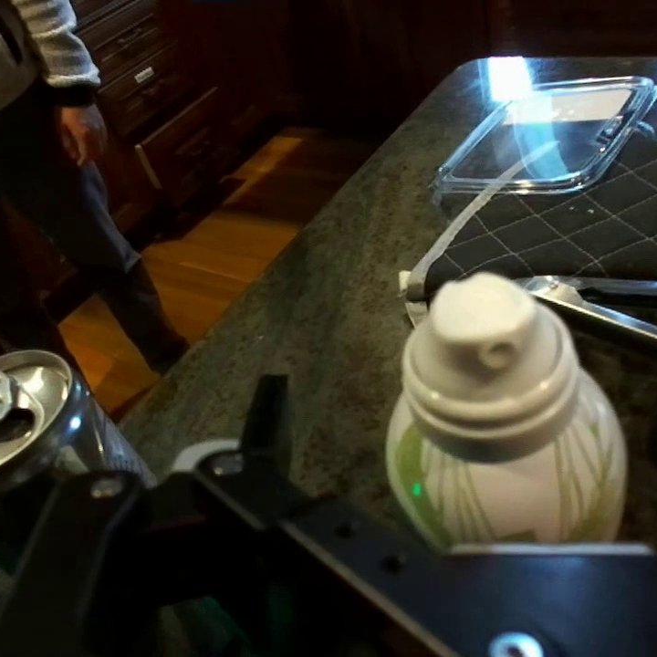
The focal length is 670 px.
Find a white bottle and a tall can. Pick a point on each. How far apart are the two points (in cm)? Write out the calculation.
White bottle: at (506, 445), depth ≈ 12.6 cm
Tall can: at (12, 432), depth ≈ 20.7 cm
Gap across the image ≈ 13.3 cm
Depth gap = 20.7 - 12.6 = 8.1 cm
Straight-line distance = √(gap across the image² + depth gap²) = √(13.3² + 8.1²) = 15.6 cm
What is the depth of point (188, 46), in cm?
227.3
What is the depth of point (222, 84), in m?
2.43
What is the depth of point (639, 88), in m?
0.53
